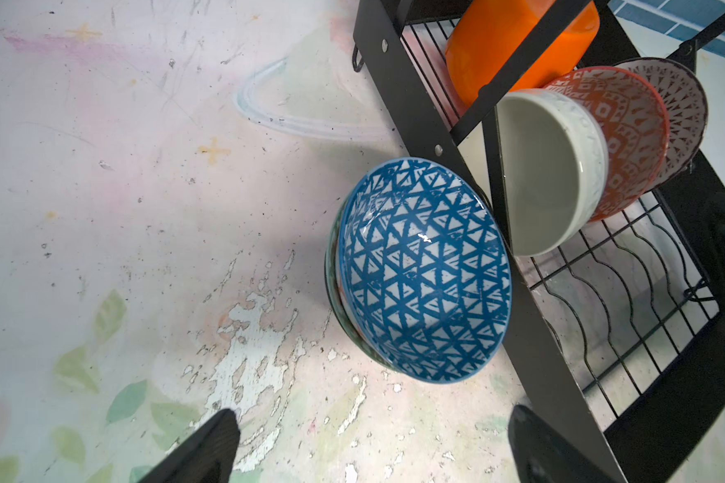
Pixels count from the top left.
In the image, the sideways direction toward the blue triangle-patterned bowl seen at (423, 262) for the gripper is right.
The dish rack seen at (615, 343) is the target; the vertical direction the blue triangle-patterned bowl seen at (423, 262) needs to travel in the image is down.
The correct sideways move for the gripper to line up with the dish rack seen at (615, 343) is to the right.
